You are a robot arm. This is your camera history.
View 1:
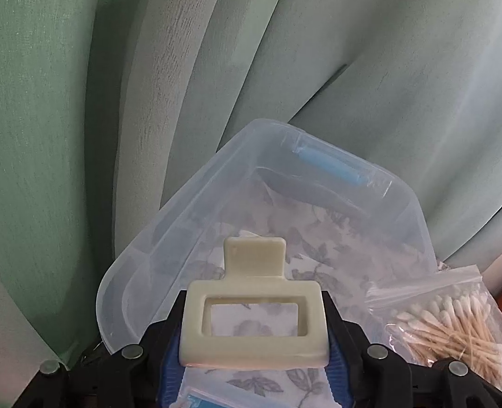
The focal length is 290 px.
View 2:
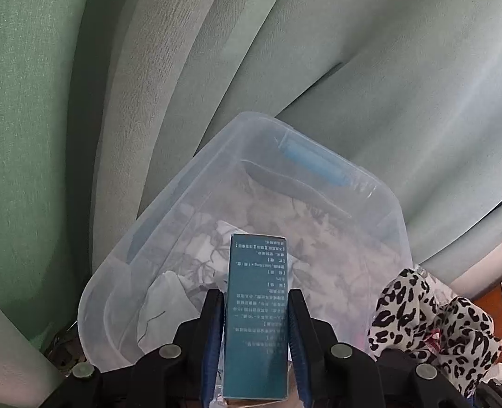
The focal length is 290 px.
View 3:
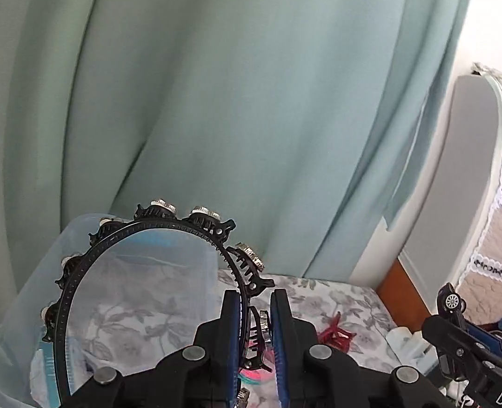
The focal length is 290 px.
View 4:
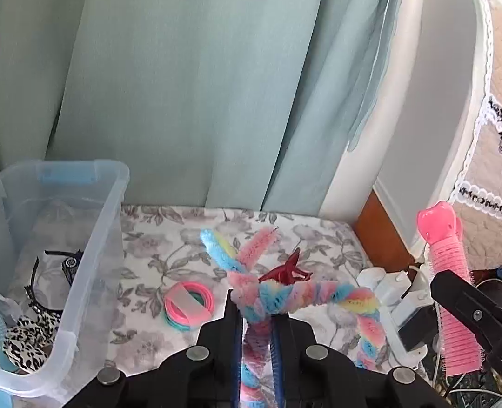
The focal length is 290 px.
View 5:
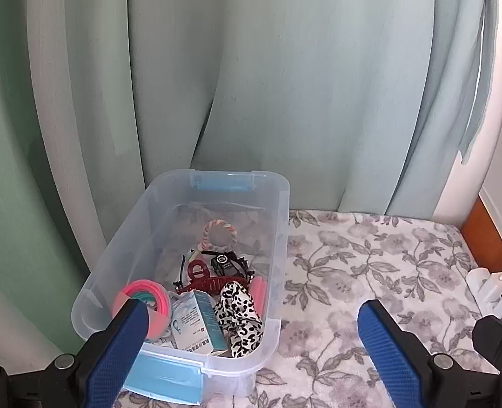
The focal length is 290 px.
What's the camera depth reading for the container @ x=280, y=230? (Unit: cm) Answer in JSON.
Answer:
{"answer_cm": 33.2}
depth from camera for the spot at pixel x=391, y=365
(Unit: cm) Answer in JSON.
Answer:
{"answer_cm": 7.2}
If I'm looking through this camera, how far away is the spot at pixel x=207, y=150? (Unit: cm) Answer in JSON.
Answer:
{"answer_cm": 48.7}
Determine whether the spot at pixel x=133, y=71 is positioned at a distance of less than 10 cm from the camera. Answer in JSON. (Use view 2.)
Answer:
{"answer": false}
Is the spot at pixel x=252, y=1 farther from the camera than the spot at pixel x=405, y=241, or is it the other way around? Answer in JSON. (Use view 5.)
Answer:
{"answer": "spot at pixel x=405, y=241"}
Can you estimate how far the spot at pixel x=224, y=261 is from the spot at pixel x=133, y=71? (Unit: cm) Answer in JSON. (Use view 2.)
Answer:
{"answer_cm": 25.7}
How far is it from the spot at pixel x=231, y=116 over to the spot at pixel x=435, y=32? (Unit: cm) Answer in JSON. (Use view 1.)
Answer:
{"answer_cm": 28.2}
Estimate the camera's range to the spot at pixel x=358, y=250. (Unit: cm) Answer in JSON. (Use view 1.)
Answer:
{"answer_cm": 44.2}
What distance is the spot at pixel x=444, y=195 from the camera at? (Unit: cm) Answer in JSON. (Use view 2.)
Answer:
{"answer_cm": 38.5}
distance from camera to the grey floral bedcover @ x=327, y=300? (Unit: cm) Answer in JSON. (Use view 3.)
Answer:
{"answer_cm": 56.8}
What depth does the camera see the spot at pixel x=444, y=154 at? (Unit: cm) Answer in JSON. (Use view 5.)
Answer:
{"answer_cm": 45.4}
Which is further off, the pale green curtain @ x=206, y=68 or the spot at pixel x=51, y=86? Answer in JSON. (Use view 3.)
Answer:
{"answer": "pale green curtain @ x=206, y=68"}
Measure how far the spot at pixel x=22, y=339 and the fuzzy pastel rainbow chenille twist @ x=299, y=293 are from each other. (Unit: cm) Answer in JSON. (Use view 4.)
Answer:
{"answer_cm": 21.8}
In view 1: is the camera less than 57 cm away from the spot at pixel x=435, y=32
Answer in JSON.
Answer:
{"answer": true}
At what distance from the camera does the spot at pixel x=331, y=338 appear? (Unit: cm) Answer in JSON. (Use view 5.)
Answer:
{"answer_cm": 37.1}
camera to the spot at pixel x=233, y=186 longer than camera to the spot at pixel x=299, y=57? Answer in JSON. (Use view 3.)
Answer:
{"answer": true}
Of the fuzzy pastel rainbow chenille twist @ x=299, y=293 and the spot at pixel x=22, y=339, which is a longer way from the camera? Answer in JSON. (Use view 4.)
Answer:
{"answer": "spot at pixel x=22, y=339"}
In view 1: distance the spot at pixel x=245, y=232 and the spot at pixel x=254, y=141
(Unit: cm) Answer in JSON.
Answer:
{"answer_cm": 14.3}
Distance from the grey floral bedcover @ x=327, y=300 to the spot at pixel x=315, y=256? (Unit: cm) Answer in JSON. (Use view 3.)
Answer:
{"answer_cm": 9.9}
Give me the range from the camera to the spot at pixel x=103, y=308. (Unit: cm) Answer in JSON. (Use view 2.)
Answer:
{"answer_cm": 10.5}
